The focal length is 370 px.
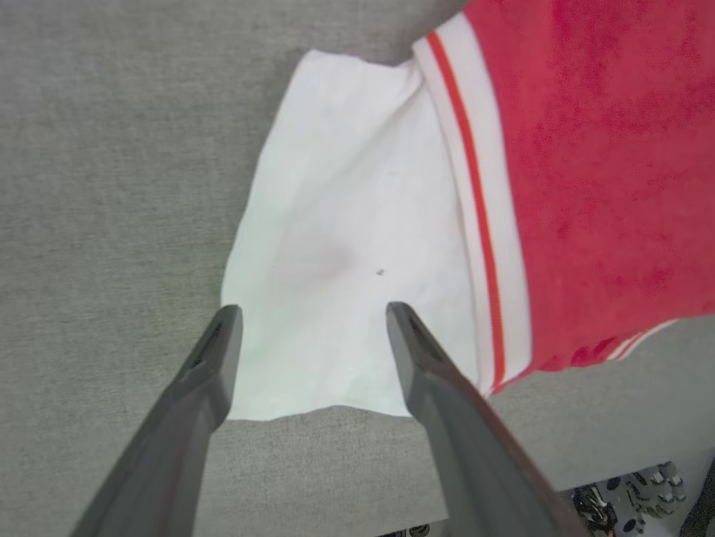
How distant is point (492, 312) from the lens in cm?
17.4

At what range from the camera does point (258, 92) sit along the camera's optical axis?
0.443 feet

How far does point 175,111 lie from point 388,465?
0.640 ft

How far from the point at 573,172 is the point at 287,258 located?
5.12 inches

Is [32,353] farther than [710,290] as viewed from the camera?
No

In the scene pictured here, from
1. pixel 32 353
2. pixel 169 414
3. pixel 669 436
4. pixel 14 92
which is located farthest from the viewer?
pixel 669 436

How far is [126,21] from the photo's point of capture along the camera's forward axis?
11.5cm

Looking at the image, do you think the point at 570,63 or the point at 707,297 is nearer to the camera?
the point at 570,63

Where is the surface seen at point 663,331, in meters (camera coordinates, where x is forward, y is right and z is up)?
(0.203, 0.159, -0.033)

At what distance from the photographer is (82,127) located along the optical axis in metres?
0.12

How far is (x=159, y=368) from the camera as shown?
0.498ft

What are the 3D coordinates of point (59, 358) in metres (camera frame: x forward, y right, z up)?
(0.142, -0.127, -0.039)

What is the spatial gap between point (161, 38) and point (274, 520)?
23.4 centimetres

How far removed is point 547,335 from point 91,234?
0.21 m

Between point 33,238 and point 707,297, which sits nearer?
point 33,238

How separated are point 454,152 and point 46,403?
0.671ft

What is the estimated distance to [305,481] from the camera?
189 mm

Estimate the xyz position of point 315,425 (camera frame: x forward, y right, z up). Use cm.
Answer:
(17.6, -2.0, -7.6)

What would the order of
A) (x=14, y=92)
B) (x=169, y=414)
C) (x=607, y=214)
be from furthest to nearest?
1. (x=607, y=214)
2. (x=14, y=92)
3. (x=169, y=414)

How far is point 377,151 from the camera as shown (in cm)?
13.9

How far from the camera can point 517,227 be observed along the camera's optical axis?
0.17m

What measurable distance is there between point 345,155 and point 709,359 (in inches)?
9.38

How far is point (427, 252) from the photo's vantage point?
0.16 metres
